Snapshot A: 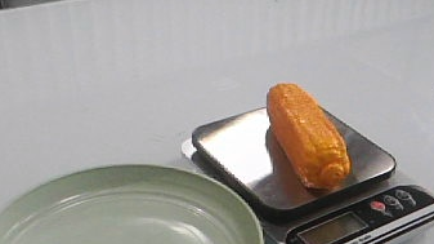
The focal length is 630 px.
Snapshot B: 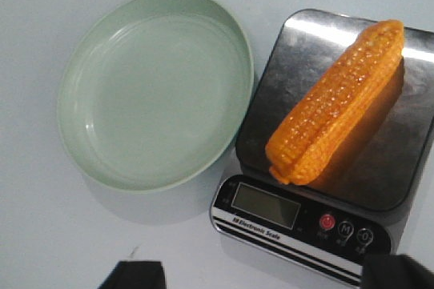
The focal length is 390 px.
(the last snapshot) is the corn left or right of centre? Right.
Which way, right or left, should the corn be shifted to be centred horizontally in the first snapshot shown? Left.
